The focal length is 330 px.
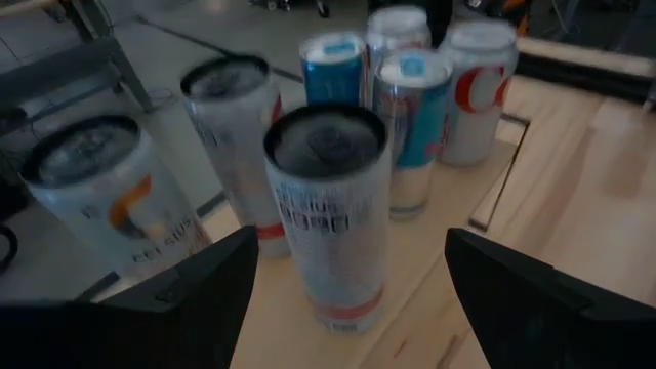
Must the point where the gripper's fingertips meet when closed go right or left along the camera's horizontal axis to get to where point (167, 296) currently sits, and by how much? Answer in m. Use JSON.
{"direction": "left", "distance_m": 0.040}

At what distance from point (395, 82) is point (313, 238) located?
11.7 centimetres

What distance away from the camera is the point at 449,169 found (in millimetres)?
337

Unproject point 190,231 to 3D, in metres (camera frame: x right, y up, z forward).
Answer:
(-0.084, -0.026, 0.198)

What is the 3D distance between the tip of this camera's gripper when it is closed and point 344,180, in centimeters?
3.0

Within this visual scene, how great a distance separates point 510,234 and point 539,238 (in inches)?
1.39

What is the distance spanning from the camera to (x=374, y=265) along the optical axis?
18.3cm

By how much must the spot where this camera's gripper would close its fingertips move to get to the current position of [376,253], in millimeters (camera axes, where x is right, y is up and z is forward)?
(15, -16, 68)

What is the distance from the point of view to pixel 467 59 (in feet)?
0.850

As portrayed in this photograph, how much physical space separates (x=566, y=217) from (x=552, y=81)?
377 mm

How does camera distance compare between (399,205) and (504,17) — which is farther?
(504,17)

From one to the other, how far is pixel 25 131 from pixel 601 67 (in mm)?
2923

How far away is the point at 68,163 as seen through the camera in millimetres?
153

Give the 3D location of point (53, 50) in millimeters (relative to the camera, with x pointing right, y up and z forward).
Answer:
(-1568, 778, 1864)

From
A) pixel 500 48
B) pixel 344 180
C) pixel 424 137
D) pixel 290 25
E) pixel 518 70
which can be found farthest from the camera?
pixel 290 25

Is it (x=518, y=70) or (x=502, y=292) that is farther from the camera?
(x=518, y=70)

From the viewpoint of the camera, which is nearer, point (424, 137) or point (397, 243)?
point (424, 137)

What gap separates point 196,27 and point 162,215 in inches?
156.77

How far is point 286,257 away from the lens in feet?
0.935

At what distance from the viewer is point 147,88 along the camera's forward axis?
103.18 inches

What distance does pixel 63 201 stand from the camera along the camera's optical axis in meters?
0.143

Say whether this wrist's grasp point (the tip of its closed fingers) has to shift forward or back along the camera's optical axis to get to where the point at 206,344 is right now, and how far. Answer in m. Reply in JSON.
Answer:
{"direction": "back", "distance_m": 0.039}

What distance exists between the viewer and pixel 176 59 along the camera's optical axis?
299.0 centimetres

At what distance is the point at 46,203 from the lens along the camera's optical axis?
0.477 ft

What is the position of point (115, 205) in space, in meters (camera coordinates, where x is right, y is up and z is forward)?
(-0.099, -0.008, 0.153)

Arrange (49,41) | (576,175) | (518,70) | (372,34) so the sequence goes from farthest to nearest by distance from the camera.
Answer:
(49,41)
(518,70)
(576,175)
(372,34)

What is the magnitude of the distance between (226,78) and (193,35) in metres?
3.739
